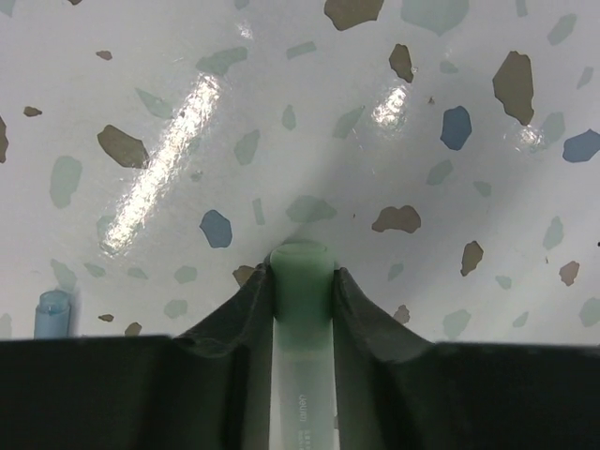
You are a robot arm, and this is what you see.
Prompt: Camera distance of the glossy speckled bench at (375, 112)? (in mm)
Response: 136

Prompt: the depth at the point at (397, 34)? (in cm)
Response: 12.9

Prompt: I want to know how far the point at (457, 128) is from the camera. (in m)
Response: 0.138

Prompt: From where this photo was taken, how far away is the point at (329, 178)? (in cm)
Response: 14.2

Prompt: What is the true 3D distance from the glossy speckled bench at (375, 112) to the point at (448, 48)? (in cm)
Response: 3.4

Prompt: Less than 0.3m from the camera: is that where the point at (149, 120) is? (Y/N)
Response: Y.

